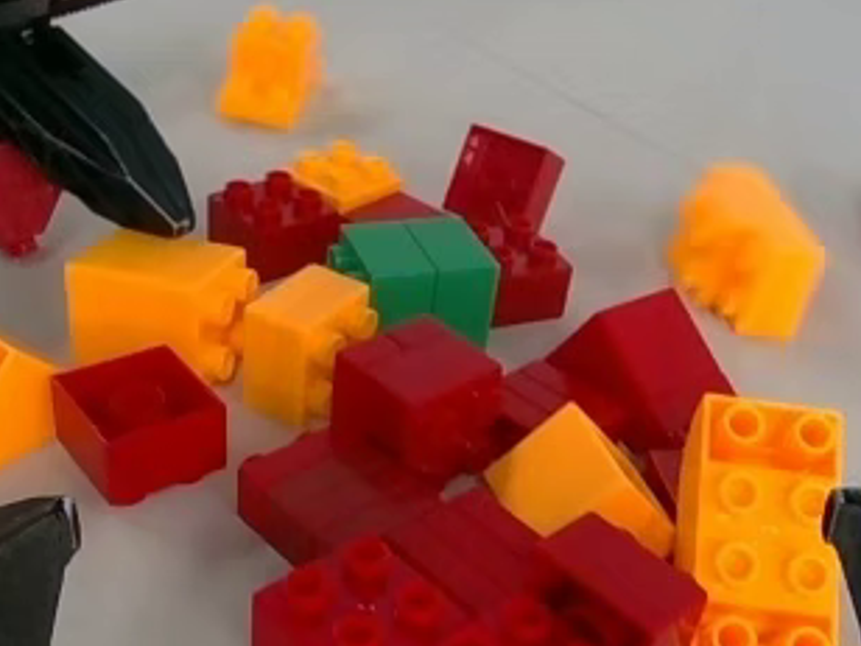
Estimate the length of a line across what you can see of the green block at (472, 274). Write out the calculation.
Actual span ~ 1.9 cm
Opposite edges: (434, 288), (497, 266)
Apparent span = sqrt((497 - 434)**2 + (288 - 266)**2) = 67 px
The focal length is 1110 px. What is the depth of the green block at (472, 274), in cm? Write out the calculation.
Depth = focal length * actual span / apparent span = 1110 * 1.9 / 67 = 31.5 cm
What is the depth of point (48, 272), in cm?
33.9
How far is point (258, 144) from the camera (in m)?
0.434
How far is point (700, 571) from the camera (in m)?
0.235
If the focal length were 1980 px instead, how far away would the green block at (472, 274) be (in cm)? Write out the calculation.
Depth = focal length * actual span / apparent span = 1980 * 1.9 / 67 = 56.1 cm
